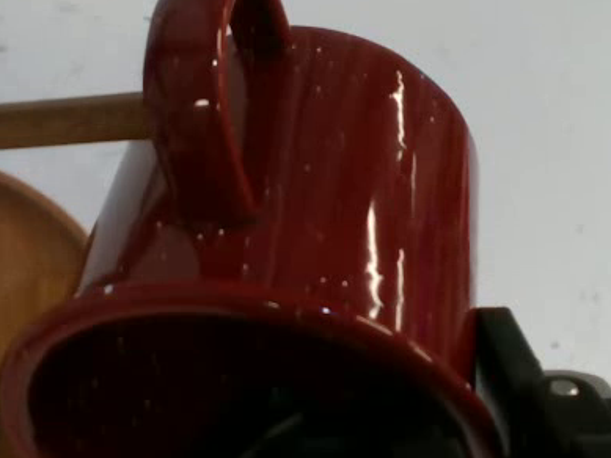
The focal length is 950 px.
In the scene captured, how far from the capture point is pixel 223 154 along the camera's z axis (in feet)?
0.43

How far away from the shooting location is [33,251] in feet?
1.08

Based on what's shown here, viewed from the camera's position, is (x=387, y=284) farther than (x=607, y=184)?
No

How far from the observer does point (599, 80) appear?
1.570 ft

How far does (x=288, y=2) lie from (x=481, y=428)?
33.3 cm

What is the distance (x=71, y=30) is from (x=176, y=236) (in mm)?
288

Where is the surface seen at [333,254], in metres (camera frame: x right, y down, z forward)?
(0.004, 0.004, 0.139)

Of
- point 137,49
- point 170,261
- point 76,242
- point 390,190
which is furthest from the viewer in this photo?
point 137,49

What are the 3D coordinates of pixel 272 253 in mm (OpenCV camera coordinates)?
(-5, 3, 136)

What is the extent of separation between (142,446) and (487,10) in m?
0.35

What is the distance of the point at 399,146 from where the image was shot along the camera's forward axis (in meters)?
0.17

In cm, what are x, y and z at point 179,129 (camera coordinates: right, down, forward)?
(-1.7, -1.4, 12.8)

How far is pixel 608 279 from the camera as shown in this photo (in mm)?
412

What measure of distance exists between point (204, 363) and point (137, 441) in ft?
0.07

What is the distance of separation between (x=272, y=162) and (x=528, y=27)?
36.7 cm

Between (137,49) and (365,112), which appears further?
(137,49)

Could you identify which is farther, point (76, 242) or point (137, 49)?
point (137, 49)

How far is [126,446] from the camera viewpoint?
18.9 cm

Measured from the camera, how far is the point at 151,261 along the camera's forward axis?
0.14 metres

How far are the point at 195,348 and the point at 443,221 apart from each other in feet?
0.21

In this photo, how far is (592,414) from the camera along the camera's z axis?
5.17 inches

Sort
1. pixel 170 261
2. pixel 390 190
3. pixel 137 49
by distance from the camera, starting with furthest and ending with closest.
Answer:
pixel 137 49 → pixel 390 190 → pixel 170 261

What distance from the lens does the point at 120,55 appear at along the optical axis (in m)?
0.40
